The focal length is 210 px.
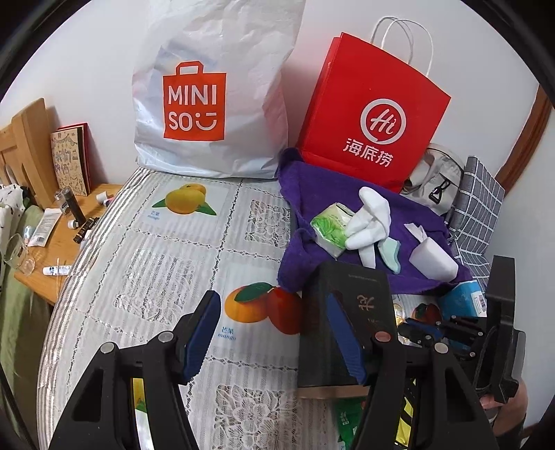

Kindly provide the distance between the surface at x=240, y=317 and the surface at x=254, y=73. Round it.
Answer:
approximately 26 centimeters
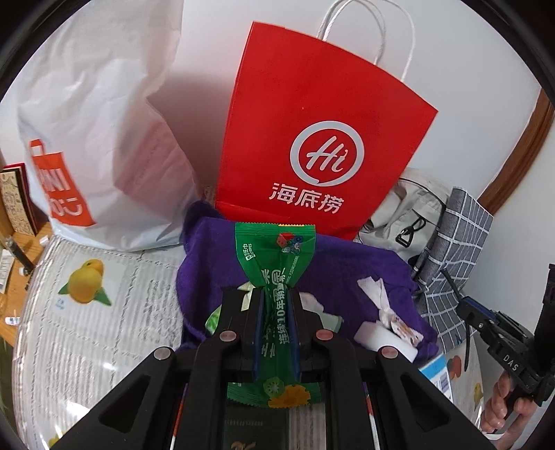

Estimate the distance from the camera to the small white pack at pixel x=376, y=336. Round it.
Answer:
approximately 21 centimeters
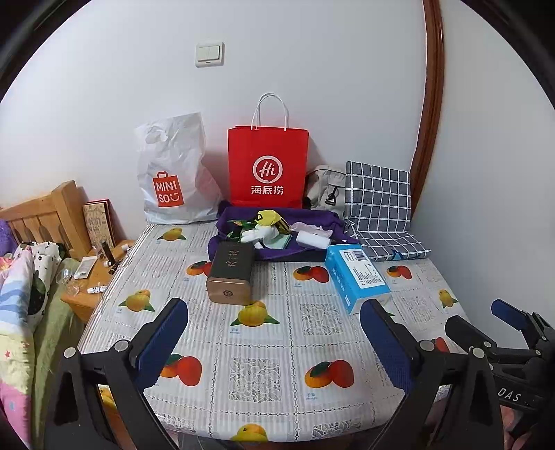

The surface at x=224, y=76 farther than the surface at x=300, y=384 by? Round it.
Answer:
approximately 23 centimeters
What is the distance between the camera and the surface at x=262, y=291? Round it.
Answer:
approximately 43 centimeters
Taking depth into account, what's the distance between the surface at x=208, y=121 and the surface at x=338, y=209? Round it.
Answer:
approximately 50 centimeters
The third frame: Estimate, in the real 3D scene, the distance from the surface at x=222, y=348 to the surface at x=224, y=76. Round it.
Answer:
approximately 72 centimeters
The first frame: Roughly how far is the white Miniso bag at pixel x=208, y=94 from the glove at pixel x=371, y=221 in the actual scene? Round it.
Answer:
approximately 24 centimeters
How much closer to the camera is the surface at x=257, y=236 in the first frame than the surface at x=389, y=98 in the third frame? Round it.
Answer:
29 centimeters
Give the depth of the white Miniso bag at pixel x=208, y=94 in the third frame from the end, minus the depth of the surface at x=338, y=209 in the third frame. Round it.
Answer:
-47 centimeters
